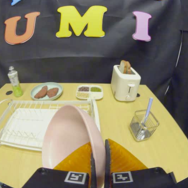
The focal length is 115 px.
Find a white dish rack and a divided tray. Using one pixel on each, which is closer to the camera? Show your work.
White dish rack: pixel (20, 125), depth ≈ 39.4 cm
Divided tray: pixel (89, 92), depth ≈ 67.9 cm
Compare the depths: 39.4 < 67.9
Closer to the camera: white dish rack
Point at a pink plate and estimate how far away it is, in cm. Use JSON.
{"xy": [68, 136], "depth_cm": 22.6}
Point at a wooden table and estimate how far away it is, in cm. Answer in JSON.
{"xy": [120, 125], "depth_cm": 47.4}
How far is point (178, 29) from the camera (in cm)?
67.1
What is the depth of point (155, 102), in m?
0.655
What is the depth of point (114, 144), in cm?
13.0
